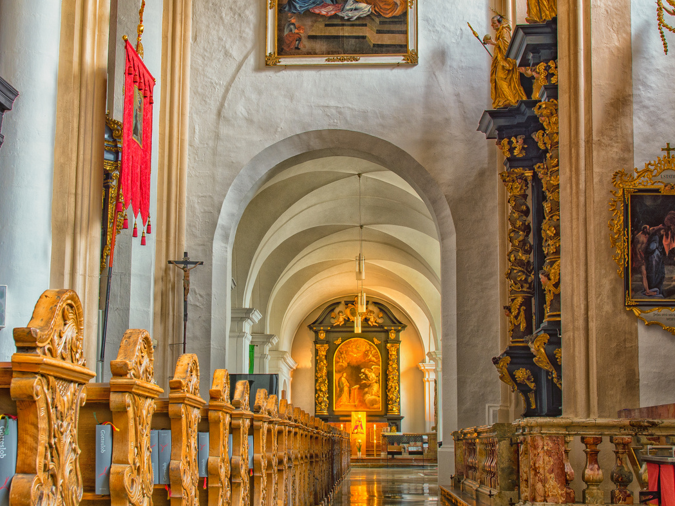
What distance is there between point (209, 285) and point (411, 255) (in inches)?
440

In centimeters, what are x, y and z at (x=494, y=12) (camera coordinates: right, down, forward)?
(207, -319, 1274)

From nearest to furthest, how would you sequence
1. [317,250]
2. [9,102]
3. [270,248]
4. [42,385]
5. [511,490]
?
[42,385] < [9,102] < [511,490] < [270,248] < [317,250]

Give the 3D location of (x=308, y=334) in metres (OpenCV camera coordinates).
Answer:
(-1.03, 2.83, 33.19)

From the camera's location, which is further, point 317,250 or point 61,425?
point 317,250

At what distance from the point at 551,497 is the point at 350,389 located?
85.4 feet

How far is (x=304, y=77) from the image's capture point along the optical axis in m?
14.1

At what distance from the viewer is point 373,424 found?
31.9m

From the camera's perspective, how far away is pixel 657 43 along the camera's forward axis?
8554 millimetres

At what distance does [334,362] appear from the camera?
1286 inches

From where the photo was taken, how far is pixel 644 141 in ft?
27.2

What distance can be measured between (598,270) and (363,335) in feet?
81.7

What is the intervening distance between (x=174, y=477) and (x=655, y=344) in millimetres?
5491

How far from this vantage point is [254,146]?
46.0ft

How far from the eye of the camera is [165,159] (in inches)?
535

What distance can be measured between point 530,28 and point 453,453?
7.07m

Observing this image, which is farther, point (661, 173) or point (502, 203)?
point (502, 203)

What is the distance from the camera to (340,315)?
3092cm

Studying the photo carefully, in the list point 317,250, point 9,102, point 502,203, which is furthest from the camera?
point 317,250

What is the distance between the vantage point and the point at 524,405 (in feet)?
33.5

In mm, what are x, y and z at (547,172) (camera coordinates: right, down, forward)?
(2074, -799, 9539)

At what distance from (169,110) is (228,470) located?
33.1ft

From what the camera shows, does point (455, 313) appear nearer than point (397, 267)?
Yes
